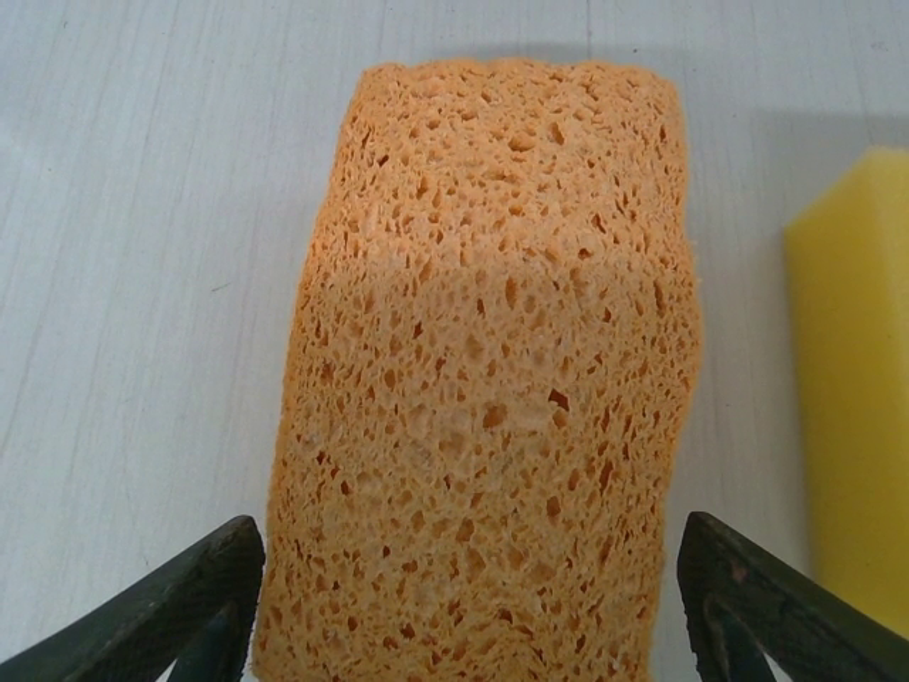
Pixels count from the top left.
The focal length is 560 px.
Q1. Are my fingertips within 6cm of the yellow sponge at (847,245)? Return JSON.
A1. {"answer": false}

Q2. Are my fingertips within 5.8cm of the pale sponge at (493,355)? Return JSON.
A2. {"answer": true}

